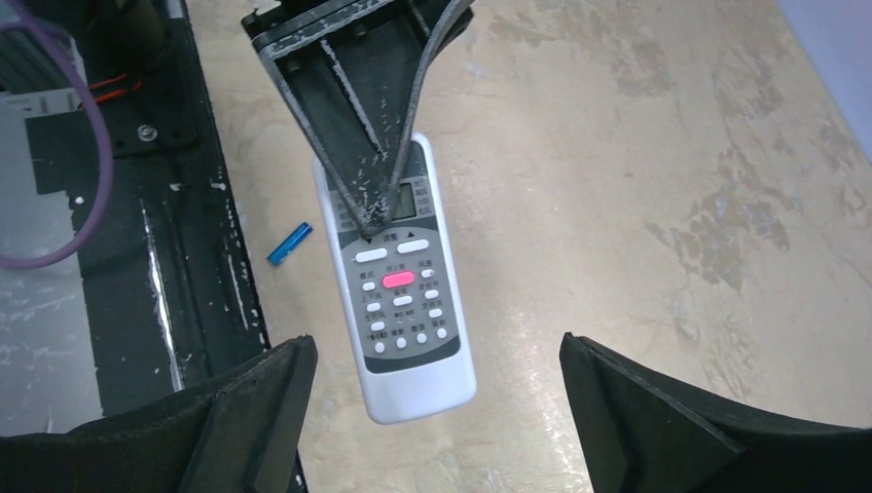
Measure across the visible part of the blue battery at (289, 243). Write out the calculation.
True size ≈ 4.5 cm
Edges: (270, 263), (310, 224)
Apparent size = √((310 - 270)² + (263 - 224)²) = 56 px
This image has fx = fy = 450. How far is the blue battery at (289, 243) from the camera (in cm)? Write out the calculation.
Depth = focal length · true size / apparent size = 450 · 4.5 / 56 = 36.2 cm
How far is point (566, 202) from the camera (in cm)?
43.1
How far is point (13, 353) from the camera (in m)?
0.300
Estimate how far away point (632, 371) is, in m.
0.099
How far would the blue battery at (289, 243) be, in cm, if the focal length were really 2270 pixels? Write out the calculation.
Depth = focal length · true size / apparent size = 2270 · 4.5 / 56 = 182.4 cm
